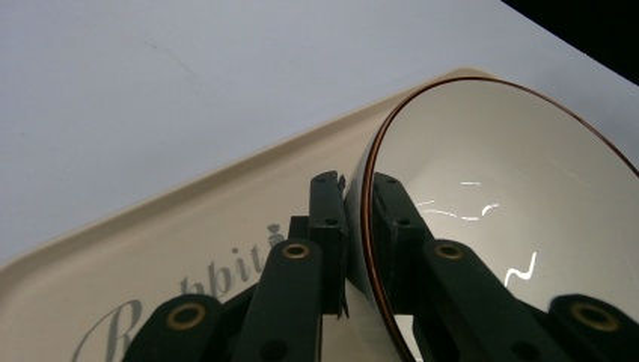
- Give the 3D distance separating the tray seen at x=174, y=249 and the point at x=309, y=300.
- ~12.4 centimeters
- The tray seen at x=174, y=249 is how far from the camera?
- It's roughly 15.7 centimeters from the lens.
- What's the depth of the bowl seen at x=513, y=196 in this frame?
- It's 14.3 centimeters away.
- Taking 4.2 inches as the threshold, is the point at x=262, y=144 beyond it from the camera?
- yes
